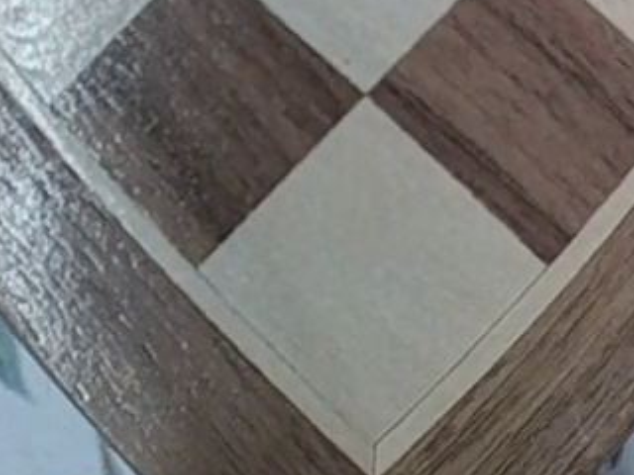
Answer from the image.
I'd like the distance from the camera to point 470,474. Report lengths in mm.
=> It's roughly 96 mm from the lens.
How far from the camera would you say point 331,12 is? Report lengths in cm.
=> Depth: 10.3 cm.
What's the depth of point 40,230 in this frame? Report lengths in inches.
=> Its depth is about 4.2 in.
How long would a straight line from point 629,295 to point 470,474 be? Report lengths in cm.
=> Around 3.6 cm.
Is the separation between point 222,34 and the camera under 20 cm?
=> Yes
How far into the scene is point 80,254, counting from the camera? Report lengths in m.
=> Depth: 0.105 m.
